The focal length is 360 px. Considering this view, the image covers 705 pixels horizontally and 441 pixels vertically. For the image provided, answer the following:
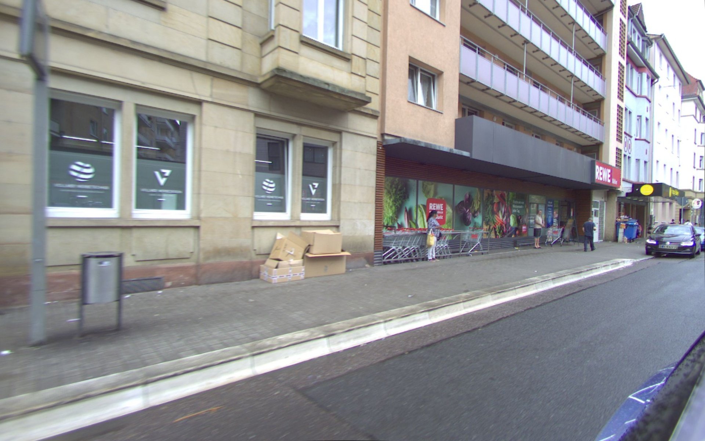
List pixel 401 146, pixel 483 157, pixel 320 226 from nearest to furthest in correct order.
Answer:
pixel 320 226, pixel 401 146, pixel 483 157

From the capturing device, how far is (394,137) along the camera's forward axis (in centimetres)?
957

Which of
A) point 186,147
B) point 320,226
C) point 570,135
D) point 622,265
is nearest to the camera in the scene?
point 186,147

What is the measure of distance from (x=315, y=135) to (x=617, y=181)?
2011 centimetres

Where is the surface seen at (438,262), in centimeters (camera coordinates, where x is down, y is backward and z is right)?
(131, -1071, 268)

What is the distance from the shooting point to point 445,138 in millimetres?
11495

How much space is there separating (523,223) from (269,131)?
14.3 m

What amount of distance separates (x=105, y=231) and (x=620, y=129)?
2809 cm

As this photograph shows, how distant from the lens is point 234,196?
23.5ft

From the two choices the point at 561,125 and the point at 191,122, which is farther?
the point at 561,125

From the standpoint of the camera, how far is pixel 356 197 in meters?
9.29

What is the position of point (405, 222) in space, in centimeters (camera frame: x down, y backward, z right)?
(21, -1220, 194)

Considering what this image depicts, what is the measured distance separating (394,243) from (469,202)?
541 centimetres

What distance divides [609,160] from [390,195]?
1812cm

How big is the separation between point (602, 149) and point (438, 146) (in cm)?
1824

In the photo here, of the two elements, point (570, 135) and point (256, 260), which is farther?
point (570, 135)

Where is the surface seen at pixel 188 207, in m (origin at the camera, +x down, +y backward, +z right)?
(-0.15, -6.94, -3.04)

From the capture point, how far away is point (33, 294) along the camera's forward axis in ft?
17.4

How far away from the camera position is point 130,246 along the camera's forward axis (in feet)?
20.0

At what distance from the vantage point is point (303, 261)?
769cm

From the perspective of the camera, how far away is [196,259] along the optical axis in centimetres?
682

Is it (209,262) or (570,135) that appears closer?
(209,262)

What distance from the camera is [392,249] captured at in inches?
437
